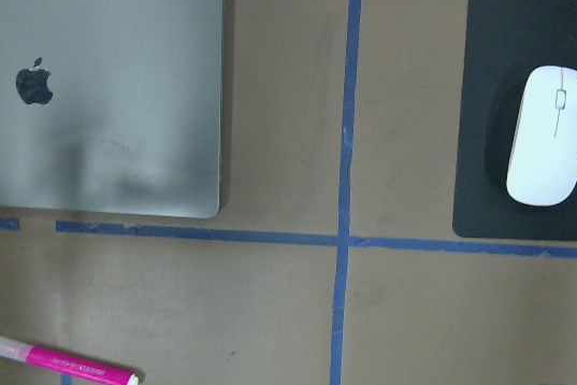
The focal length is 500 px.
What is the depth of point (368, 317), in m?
0.449
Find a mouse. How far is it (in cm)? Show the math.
Location: (557, 102)
Edges: (537, 205), (566, 67)
Size in pixels = √((566 - 537)² + (205 - 67)²) = 141 px
Physical size ≈ 11.2 cm
Distance from the camera = focal length · physical size / size in pixels = 500 · 11.2 / 141 = 39.7 cm
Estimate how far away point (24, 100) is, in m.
0.409
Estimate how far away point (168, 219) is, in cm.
43.3
